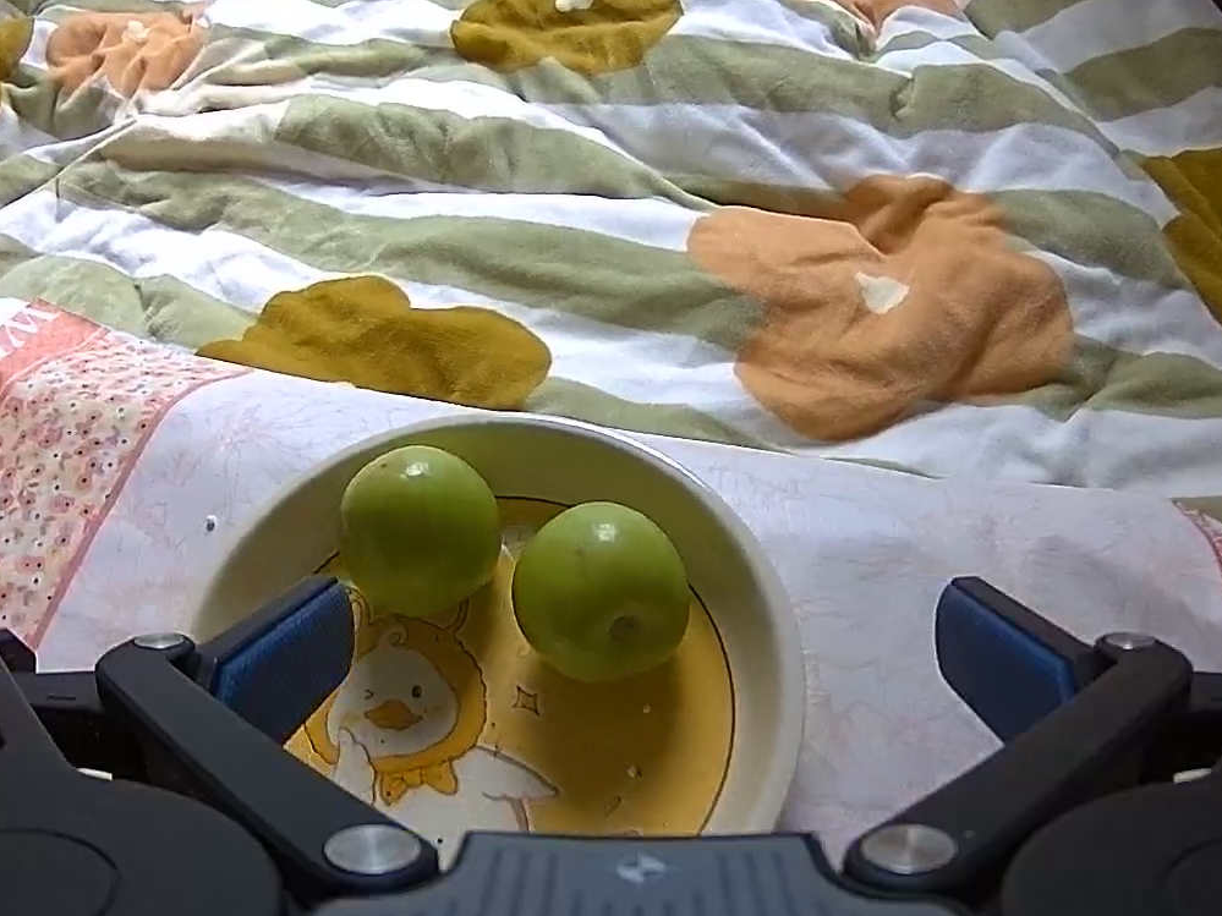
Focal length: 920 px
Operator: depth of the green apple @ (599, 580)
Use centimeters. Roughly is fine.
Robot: 26 centimeters
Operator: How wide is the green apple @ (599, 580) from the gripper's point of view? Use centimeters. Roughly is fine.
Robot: 5 centimeters
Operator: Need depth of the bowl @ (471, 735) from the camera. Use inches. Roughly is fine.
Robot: 11 inches
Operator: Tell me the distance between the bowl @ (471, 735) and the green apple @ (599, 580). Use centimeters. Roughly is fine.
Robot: 7 centimeters
